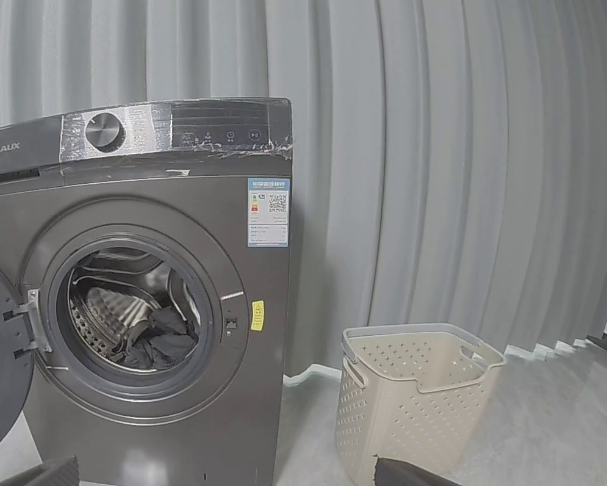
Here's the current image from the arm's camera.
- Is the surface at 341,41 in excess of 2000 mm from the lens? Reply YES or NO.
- NO
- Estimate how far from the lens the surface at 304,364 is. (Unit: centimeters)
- 118.3 cm
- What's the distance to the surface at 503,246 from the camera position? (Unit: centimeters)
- 133.5 cm
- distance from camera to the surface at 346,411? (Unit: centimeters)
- 75.0 cm
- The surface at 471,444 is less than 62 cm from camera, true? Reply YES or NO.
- NO
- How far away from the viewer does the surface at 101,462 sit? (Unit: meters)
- 0.511 m
